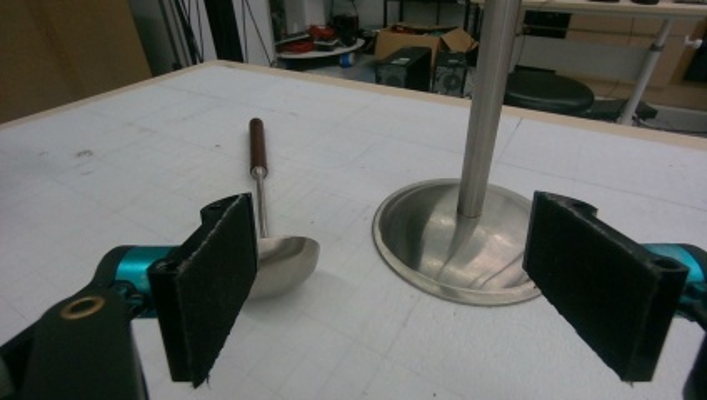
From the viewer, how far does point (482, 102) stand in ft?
0.736

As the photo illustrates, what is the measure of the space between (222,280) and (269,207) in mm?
252

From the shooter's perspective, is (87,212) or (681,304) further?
(87,212)

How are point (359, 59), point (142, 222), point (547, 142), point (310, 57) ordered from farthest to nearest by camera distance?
1. point (359, 59)
2. point (310, 57)
3. point (547, 142)
4. point (142, 222)

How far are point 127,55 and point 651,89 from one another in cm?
278.9

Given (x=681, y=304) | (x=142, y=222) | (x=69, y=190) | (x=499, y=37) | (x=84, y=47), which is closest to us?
(x=681, y=304)

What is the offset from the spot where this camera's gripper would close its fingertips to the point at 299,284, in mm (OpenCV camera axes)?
(-43, 48, 120)

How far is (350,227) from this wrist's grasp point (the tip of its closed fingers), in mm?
185

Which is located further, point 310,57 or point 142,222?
point 310,57

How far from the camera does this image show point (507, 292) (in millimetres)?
233

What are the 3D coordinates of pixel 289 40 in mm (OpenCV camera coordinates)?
(-521, -1293, 2945)

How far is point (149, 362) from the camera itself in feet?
0.670

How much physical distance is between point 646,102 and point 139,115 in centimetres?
253.5

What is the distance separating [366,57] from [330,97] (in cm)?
289.2

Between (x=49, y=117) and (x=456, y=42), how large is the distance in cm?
248.5

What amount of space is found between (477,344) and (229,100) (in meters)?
0.490

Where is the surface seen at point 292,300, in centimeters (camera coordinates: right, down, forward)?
(-4.0, 6.7, 23.7)

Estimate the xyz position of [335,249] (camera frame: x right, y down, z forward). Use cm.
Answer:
(-1.3, 3.8, 27.6)

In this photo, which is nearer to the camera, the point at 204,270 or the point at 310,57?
the point at 204,270

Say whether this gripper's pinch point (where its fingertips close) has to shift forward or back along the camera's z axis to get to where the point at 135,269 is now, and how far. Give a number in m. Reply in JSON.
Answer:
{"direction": "back", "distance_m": 0.041}

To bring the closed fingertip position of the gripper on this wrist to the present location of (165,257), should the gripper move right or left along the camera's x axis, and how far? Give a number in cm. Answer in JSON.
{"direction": "left", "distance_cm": 4.3}

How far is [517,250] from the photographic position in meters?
0.258

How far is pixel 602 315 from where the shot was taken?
71mm

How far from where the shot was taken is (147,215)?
31.8 cm

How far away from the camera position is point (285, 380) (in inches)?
7.65

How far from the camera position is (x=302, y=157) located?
398 mm

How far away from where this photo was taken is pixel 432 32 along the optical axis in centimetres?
268.3
